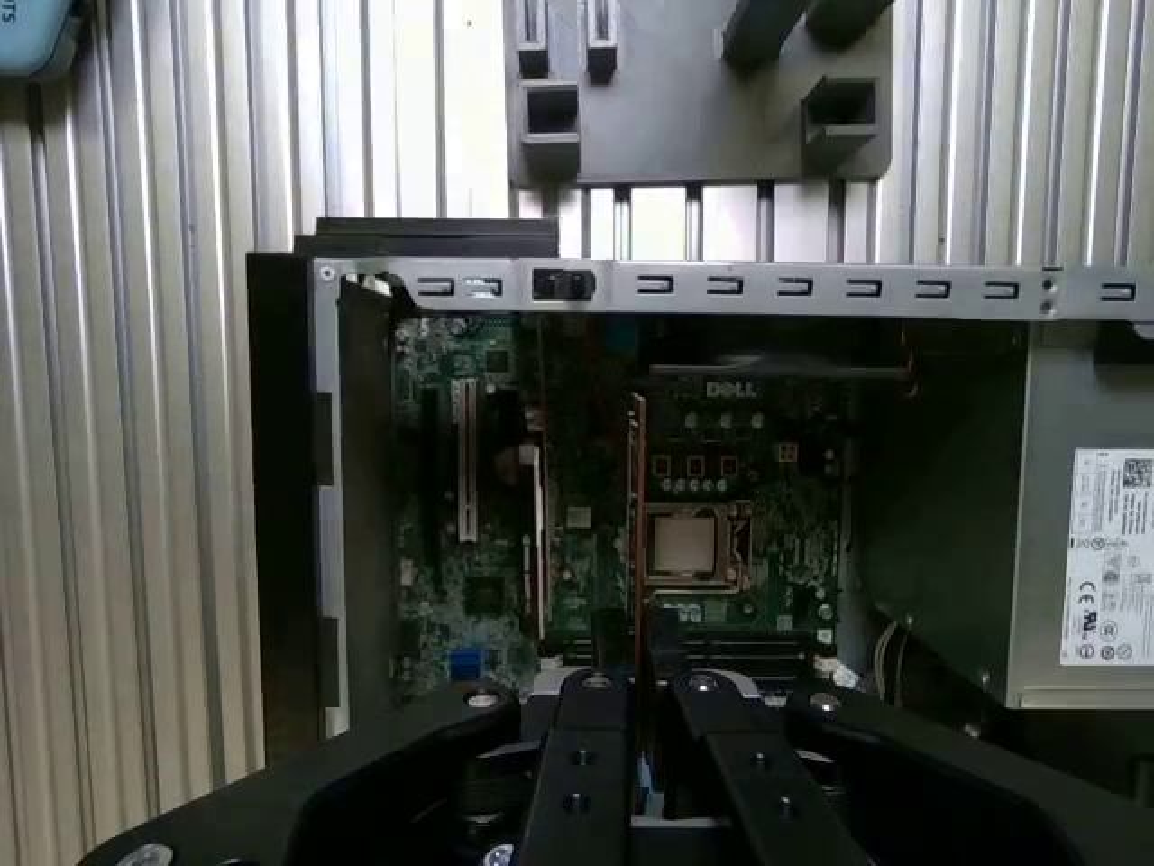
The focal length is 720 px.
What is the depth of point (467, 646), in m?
0.400
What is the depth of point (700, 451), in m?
0.388
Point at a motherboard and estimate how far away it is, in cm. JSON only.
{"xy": [586, 473], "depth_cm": 39.0}
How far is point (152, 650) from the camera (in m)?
0.409
